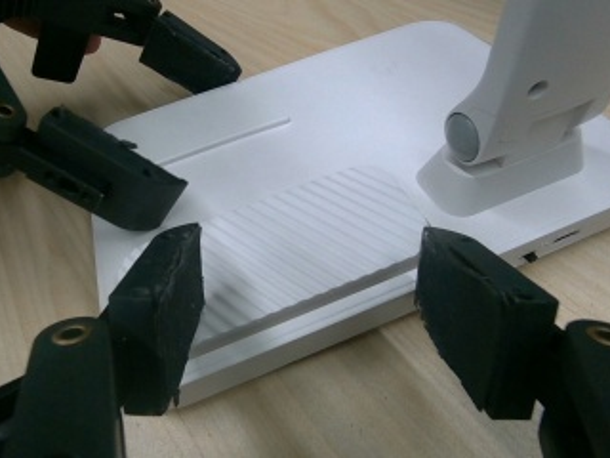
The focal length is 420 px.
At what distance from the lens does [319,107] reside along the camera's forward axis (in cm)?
16.3

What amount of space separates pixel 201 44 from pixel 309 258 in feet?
0.390

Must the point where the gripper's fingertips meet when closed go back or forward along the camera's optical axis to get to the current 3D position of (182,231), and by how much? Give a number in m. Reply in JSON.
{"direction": "back", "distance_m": 0.027}

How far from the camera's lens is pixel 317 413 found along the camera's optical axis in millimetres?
110

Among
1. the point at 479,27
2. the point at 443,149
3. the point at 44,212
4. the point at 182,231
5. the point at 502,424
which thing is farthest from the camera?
the point at 479,27

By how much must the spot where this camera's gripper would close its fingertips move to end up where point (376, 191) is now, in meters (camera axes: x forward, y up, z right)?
(0.005, 0.017, 0.019)

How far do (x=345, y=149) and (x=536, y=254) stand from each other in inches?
2.67

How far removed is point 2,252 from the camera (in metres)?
0.148

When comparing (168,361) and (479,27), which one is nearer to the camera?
(168,361)

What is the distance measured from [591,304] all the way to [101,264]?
0.139m

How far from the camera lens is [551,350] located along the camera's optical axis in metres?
0.067

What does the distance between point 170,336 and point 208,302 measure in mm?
26

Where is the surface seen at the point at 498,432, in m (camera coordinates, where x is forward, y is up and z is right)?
(0.105, -0.050, 0.047)

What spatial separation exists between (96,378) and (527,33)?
0.103m

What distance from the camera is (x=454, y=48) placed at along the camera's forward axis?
177 mm

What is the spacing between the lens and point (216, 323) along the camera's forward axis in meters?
0.092

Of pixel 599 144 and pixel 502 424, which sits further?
pixel 599 144

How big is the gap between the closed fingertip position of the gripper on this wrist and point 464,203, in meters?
0.045

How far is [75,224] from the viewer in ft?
0.504

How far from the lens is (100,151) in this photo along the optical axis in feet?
0.342

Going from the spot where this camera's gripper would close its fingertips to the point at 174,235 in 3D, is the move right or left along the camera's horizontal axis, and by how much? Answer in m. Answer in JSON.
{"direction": "left", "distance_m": 0.027}

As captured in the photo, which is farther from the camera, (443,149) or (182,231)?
(443,149)

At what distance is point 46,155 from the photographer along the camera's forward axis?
10.2cm

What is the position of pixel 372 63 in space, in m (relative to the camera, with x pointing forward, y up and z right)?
(0.176, 0.069, 0.028)

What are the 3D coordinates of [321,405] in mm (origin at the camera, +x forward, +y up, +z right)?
(111, -47, 4)

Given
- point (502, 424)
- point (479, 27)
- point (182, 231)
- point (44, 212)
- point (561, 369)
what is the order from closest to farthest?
1. point (561, 369)
2. point (182, 231)
3. point (502, 424)
4. point (44, 212)
5. point (479, 27)

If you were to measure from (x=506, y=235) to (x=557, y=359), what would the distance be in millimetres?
56
